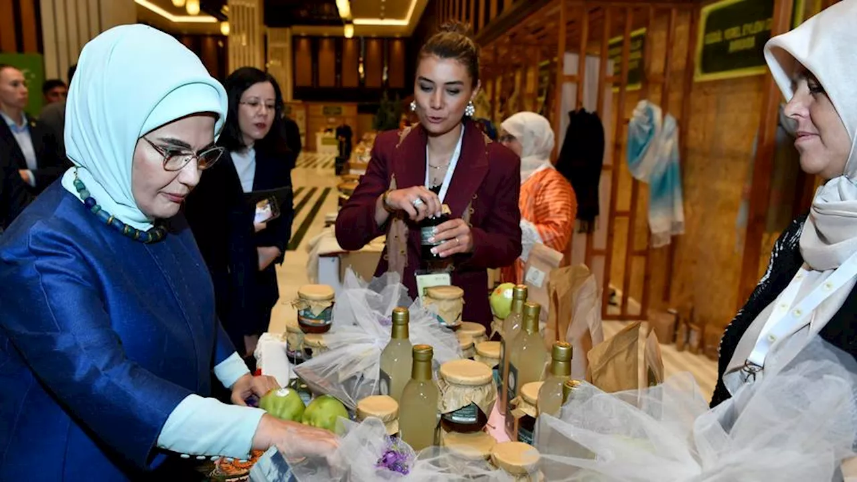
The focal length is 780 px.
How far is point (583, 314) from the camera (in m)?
1.529
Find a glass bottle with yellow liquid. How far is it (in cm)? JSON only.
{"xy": [525, 357], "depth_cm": 143.3}
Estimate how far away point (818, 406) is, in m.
0.978
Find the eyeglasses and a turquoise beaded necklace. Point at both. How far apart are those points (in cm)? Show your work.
Eyeglasses: at (187, 157), depth ≈ 125.1 cm
Turquoise beaded necklace: at (114, 221), depth ≈ 125.4 cm
Difference across the image ≈ 15.7 cm
Depth difference = 125.4 - 125.1 = 0.3 cm
Straight-line distance = sqrt(difference across the image^2 + depth difference^2) = sqrt(15.7^2 + 0.3^2) = 15.7 cm
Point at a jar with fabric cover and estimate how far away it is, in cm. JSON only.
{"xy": [465, 395], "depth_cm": 127.9}
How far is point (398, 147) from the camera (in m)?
2.059
